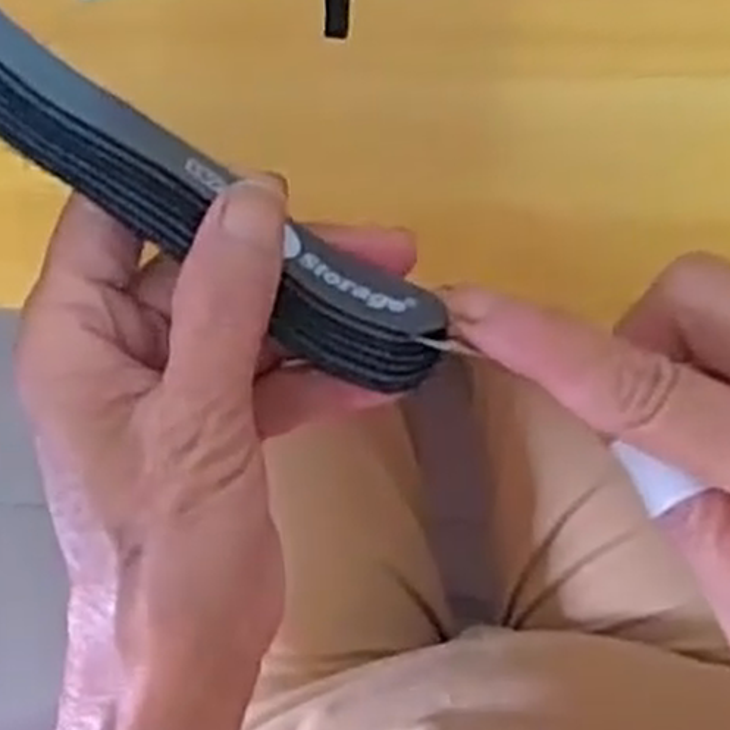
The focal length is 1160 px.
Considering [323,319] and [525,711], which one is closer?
[323,319]

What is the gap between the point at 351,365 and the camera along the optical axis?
24.4 cm

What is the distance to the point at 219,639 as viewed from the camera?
24.5cm

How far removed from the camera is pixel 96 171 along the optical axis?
9.43 inches

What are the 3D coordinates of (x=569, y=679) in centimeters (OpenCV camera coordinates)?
(7.1, 11.0, 41.3)

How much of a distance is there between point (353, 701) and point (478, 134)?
0.216 metres

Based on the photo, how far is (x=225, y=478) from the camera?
23.4 cm

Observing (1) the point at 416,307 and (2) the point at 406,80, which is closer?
(1) the point at 416,307

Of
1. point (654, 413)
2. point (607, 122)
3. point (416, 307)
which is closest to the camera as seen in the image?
point (654, 413)

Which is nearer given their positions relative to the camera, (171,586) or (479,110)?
(171,586)

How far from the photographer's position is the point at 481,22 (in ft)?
1.396

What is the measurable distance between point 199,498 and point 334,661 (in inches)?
10.83

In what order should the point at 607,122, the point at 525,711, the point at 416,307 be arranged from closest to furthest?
the point at 416,307 → the point at 525,711 → the point at 607,122

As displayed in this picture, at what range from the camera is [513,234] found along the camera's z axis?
1.443ft

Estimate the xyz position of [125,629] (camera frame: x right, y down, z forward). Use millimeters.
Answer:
(-49, 54, 231)

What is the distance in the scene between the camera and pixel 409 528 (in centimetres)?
51.7

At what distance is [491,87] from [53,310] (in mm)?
234

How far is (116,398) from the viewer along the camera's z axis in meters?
0.240

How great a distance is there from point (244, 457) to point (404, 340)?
41 mm

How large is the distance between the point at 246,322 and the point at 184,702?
0.082 metres

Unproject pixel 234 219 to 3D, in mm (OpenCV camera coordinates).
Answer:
(-26, -29, 230)

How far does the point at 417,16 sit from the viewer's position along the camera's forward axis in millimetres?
427

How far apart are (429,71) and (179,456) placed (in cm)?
24.4
